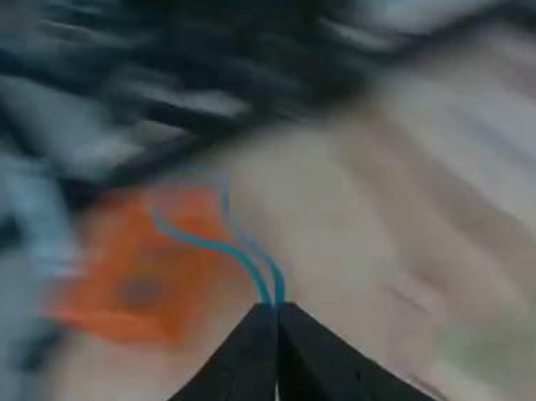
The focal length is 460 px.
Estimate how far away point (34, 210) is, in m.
0.525
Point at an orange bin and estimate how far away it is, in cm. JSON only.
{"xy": [137, 252], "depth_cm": 45.5}
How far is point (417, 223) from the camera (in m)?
0.357
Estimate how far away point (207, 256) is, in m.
0.430
